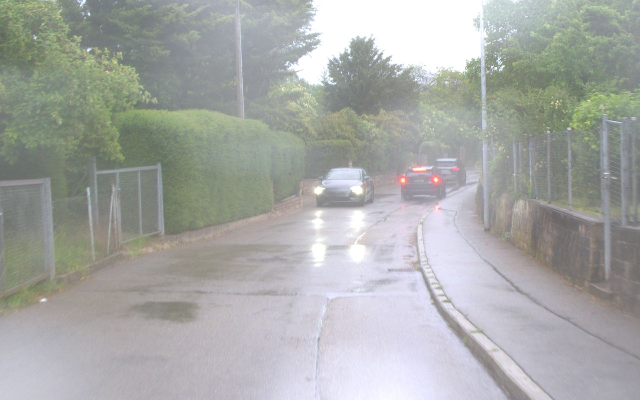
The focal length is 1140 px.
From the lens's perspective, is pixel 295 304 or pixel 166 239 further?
pixel 166 239

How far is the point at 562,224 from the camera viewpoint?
15776 mm

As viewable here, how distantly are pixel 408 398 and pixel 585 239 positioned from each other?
6787 mm

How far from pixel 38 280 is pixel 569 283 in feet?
21.1

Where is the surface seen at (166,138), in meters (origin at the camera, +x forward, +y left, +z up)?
(23.62, 3.12, 1.19)

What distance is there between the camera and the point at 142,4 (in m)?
37.2

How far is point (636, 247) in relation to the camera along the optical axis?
11341mm

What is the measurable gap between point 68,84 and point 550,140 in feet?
27.2

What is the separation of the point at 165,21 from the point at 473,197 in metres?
12.4

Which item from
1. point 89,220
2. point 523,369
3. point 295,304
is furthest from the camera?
point 89,220

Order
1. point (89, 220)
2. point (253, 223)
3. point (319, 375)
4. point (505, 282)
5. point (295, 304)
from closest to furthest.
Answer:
point (319, 375) → point (295, 304) → point (505, 282) → point (89, 220) → point (253, 223)

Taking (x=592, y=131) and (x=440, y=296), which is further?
(x=592, y=131)

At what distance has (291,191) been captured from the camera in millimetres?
39076

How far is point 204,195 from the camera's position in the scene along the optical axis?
25094 millimetres

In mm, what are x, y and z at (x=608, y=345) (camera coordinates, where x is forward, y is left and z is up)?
(9111, -2320, -1183)

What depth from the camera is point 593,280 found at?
525 inches

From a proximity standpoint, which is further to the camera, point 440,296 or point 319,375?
point 440,296

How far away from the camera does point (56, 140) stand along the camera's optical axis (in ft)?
66.6

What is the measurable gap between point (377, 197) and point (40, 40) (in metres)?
27.3

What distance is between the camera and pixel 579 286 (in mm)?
13336

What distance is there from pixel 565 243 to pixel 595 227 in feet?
7.28

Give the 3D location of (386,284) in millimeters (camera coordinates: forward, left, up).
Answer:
(15124, -904, -1167)

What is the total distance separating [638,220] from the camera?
12821mm
